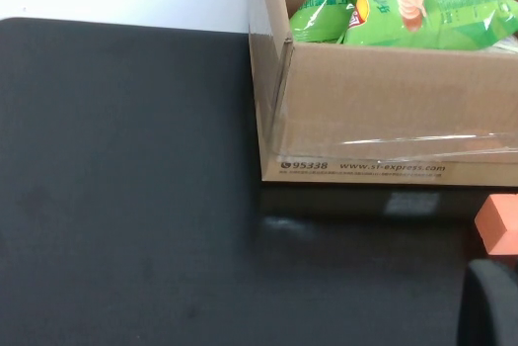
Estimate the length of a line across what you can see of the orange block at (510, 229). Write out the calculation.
Physical span ≈ 5.0 cm
Opposite edges: (509, 195), (511, 254)
Apparent span = sqrt((511 - 509)^2 + (254 - 195)^2) = 59 px
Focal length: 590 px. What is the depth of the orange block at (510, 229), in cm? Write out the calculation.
Distance from the camera = focal length * physical span / apparent span = 590 * 5.0 / 59 = 50.0 cm
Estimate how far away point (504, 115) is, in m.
0.475
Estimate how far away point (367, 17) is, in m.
0.450
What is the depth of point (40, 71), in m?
0.580
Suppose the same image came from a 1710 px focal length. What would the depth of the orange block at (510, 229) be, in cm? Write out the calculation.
Distance from the camera = focal length * physical span / apparent span = 1710 * 5.0 / 59 = 144.9 cm
